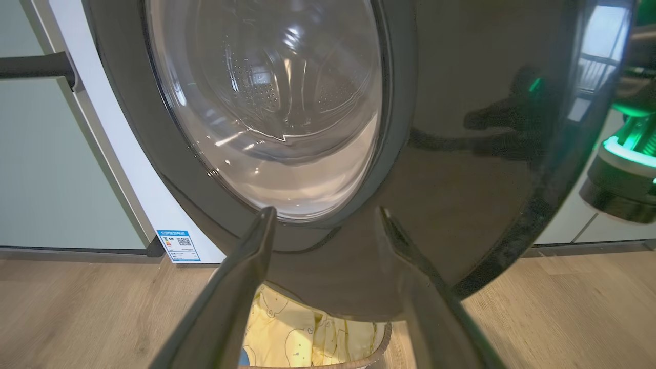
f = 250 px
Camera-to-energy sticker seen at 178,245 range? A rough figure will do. 565mm
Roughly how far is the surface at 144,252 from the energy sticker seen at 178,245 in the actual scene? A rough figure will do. 135mm
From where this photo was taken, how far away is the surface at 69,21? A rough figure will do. 295mm
